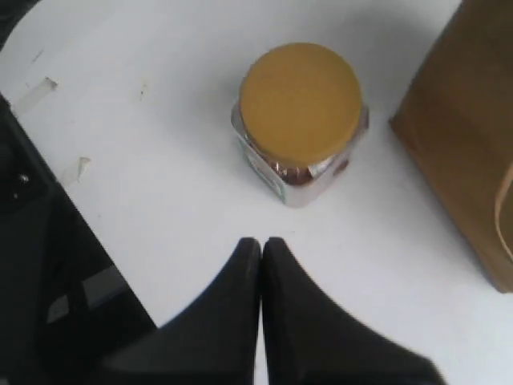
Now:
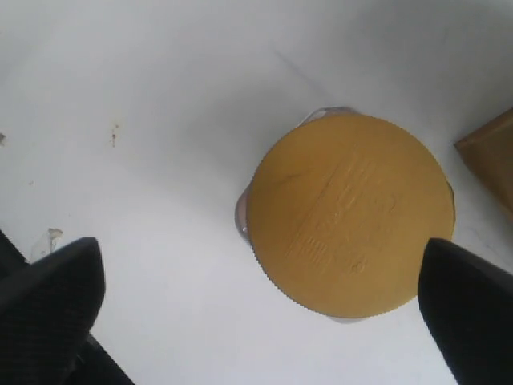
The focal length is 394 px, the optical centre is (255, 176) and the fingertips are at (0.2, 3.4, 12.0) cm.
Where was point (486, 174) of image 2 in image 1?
[406, 136]
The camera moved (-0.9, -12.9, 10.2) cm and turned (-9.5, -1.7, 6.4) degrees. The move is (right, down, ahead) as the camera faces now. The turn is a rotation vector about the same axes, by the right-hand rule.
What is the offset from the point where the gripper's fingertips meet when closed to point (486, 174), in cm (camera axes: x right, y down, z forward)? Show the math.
Match in image 1: (406, 136)
Lens distortion: small
Corrected for the turn = (406, 136) rotated by (9.5, 1.7, -6.4) degrees = (416, 49)
Parallax in y = 49 - 174 = -125 px
Pixels from centre = 49 - 176 = -127 px
Depth = (focal length · move down - pixels from centre · move ahead) / parallax = (394 · (-12.9) - (-127) · 10.2) / (-125) = (-5082.6 - (-1295.4)) / (-125) = -3787.2 / (-125) = 30.3 cm
Right of the camera ≈ 17.6 cm
Down from the camera ≈ -0.2 cm
From the fingertips = (right, down, depth) - fingertips = (17.6, -0.2, 30.3) - (0.2, 3.4, 12.0) = (17.4, -3.6, 18.3) cm
Would the fingertips close on that exact spot? no
